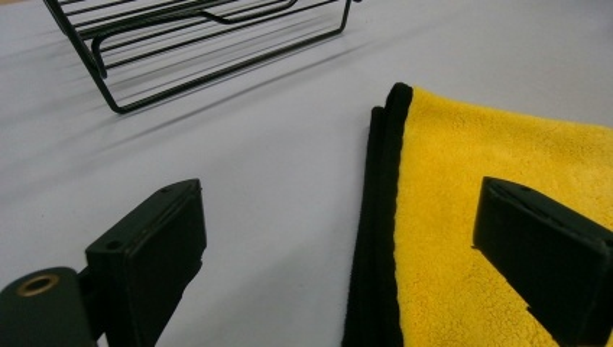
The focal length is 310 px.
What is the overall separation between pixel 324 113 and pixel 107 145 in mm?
135

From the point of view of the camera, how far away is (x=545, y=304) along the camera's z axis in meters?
0.072

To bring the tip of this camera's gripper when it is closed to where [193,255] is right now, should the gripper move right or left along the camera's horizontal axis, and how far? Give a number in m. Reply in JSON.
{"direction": "left", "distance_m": 0.041}

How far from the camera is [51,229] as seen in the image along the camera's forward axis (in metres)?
0.150

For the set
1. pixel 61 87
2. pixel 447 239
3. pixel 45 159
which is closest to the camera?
pixel 447 239

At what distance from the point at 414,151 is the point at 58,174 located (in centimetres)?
19.6

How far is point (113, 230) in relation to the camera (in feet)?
0.222

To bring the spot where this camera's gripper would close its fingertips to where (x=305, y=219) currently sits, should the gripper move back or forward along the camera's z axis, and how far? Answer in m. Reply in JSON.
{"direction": "forward", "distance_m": 0.050}

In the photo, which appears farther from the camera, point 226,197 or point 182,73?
point 182,73

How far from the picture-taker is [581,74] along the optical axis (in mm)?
270

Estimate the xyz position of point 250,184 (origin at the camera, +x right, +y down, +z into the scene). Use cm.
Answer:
(-3.1, 0.6, 17.5)

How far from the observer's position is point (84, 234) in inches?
5.88

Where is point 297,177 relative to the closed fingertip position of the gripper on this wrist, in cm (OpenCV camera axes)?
(-1.5, -0.6, 6.7)

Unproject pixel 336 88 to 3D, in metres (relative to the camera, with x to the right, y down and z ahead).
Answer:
(0.022, -0.063, 0.232)

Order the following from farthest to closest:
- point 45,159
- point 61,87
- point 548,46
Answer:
1. point 548,46
2. point 61,87
3. point 45,159

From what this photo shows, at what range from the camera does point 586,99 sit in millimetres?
248

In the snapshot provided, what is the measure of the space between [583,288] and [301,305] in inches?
3.95

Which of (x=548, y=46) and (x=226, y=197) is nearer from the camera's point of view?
(x=226, y=197)

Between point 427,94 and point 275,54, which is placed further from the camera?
point 275,54

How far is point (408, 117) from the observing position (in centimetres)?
18.5

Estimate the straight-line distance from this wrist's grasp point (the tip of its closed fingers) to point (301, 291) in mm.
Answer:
54

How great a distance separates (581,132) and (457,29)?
0.168m

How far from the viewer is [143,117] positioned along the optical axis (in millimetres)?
200

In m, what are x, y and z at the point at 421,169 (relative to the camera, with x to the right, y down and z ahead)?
(0.063, -0.002, 0.172)

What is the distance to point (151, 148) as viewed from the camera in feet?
0.607

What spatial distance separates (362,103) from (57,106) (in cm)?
20.2

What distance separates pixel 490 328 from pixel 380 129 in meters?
0.121
